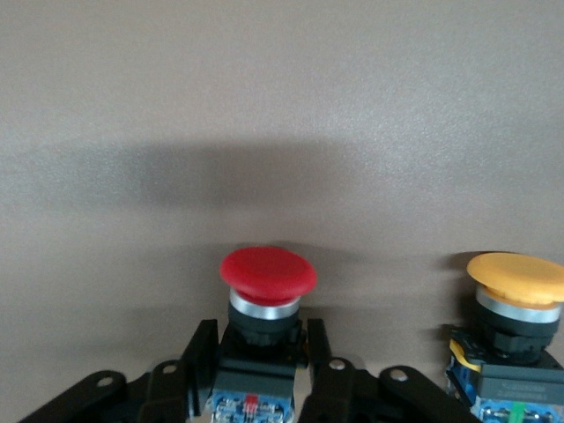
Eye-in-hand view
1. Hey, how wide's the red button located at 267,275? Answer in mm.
~36 mm
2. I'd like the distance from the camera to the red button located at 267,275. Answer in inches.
~5.0 in
